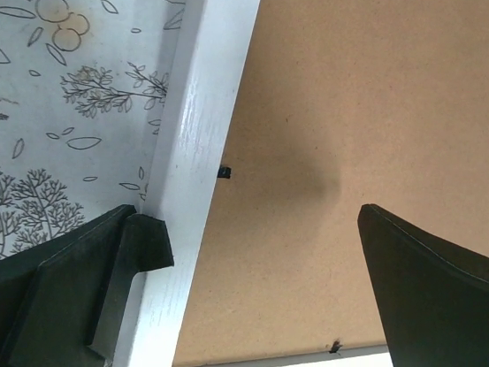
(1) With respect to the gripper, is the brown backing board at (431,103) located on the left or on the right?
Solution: right
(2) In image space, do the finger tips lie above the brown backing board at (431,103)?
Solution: No.
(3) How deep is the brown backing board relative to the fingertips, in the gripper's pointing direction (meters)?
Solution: The brown backing board: 0.062 m.
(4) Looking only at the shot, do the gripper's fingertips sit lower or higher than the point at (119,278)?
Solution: In the shot, the gripper's fingertips appear higher than the point at (119,278).
